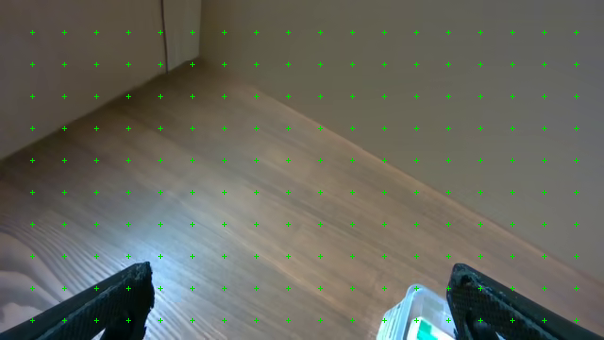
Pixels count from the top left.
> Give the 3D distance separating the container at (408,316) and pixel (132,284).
Approximately 42.5 centimetres
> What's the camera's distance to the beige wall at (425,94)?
Approximately 61.0 centimetres
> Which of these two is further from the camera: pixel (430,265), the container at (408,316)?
Pixel (430,265)
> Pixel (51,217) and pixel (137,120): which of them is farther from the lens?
Pixel (137,120)
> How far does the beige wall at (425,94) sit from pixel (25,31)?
Approximately 67.1 centimetres
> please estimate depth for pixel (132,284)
Approximately 8.4 centimetres
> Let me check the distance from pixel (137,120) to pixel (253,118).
Approximately 24.3 centimetres
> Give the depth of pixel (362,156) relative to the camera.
Approximately 73.6 centimetres
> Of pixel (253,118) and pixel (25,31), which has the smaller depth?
Pixel (25,31)
